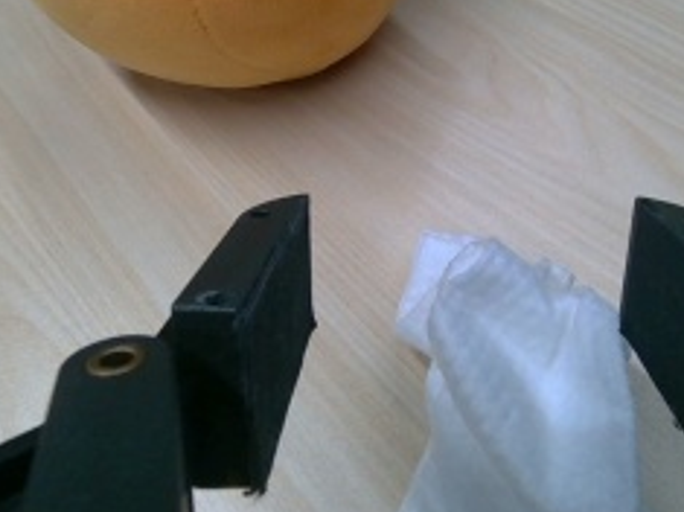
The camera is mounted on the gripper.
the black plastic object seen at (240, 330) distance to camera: 86 millimeters
